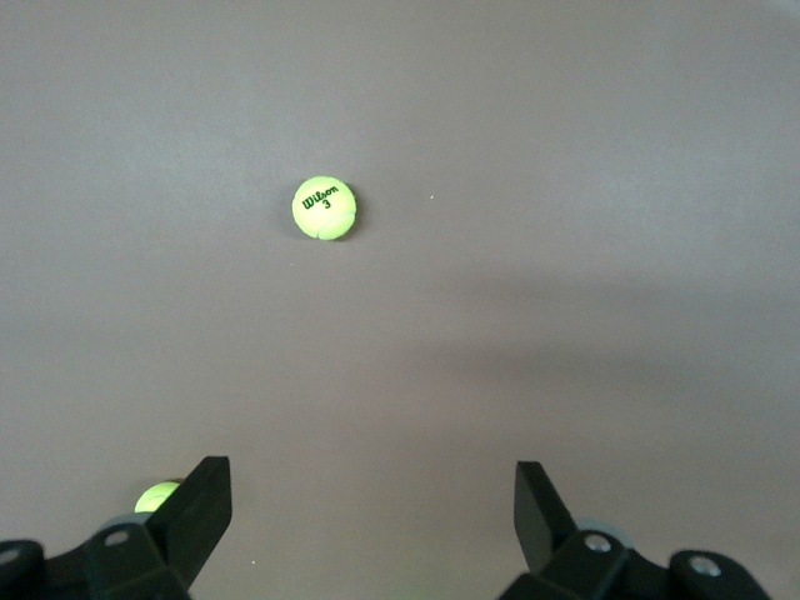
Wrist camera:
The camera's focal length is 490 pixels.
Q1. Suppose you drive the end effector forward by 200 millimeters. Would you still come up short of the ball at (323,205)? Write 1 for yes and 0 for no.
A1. 1

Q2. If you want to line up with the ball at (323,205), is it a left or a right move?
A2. Left!

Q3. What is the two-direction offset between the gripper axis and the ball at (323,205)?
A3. Left 75 millimeters; up 136 millimeters

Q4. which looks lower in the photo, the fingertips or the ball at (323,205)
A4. The fingertips

